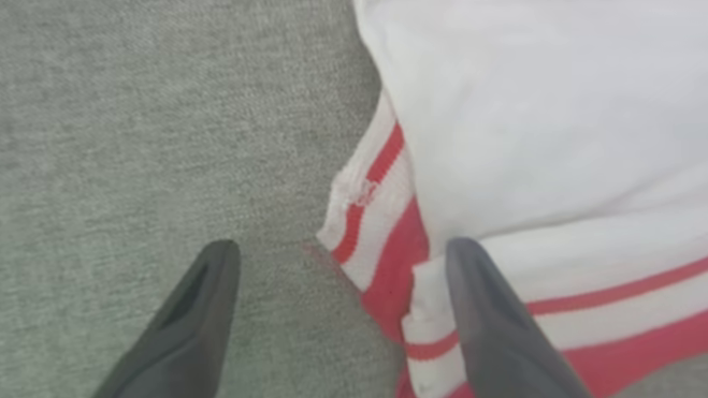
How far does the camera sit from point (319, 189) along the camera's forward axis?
4.91 inches

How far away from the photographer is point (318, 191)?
125mm

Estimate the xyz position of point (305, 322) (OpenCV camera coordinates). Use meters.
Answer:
(-0.011, 0.028, 0.121)

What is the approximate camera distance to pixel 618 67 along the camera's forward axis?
0.391 ft

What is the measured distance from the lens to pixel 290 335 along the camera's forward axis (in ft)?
0.39

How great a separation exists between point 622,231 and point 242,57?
0.323ft

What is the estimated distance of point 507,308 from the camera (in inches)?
3.28

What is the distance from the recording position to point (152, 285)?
11.9cm

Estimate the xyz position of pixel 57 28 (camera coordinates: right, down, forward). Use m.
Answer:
(-0.071, -0.041, 0.127)

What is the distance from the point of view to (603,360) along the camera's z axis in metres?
0.12

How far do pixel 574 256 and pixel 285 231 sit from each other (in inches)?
2.61

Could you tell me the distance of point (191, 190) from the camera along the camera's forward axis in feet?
0.40

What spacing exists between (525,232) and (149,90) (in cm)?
9.3

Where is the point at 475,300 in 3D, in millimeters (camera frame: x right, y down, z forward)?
(20, 17, 87)

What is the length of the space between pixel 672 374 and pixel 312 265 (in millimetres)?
98

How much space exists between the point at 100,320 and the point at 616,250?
4.65 inches

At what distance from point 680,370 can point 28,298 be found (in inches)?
6.30

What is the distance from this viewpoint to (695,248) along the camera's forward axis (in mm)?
122
